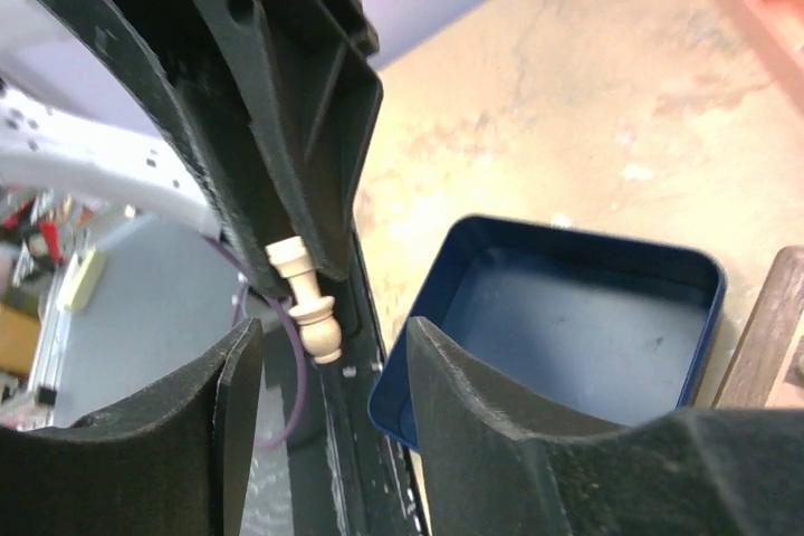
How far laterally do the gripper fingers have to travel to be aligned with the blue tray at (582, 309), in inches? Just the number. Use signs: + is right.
7.2

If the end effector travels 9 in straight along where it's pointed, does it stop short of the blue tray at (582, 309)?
No

